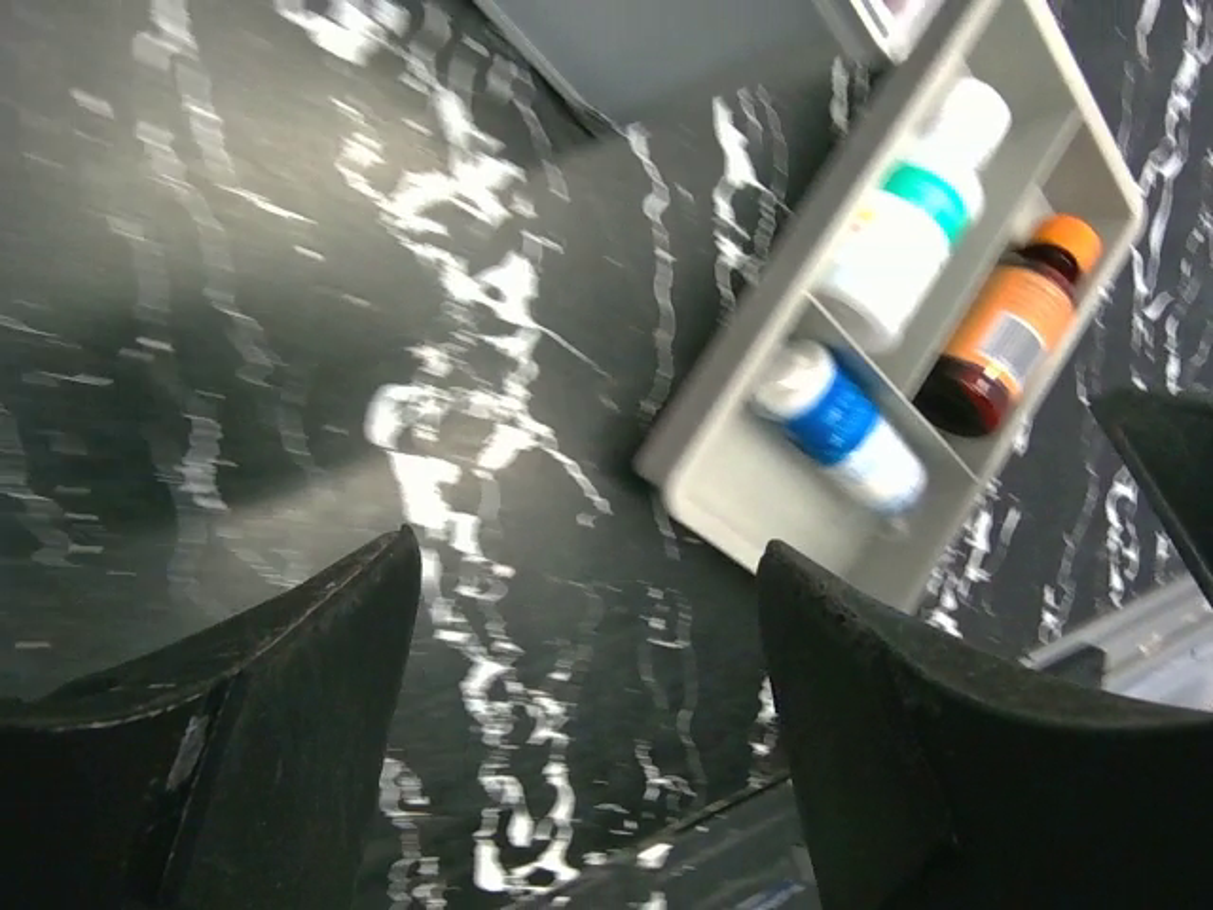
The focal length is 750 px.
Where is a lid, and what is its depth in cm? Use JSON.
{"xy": [1068, 232], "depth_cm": 31.2}
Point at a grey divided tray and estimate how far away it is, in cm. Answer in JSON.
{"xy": [730, 478], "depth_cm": 29.6}
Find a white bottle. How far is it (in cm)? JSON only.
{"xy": [906, 228], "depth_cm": 25.2}
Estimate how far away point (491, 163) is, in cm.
22.7
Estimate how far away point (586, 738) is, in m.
0.29
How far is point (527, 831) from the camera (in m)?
0.29
